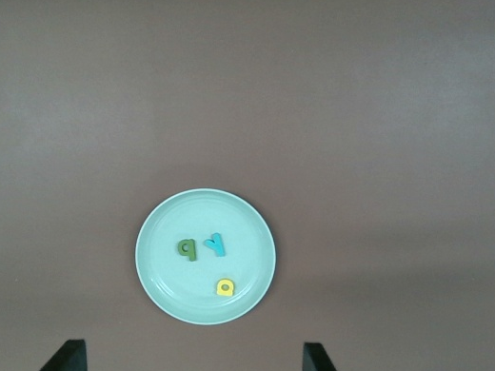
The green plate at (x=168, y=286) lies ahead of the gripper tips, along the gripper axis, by 14.9 in.
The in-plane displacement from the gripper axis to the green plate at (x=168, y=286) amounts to 2.6 in left and 3.5 in down.
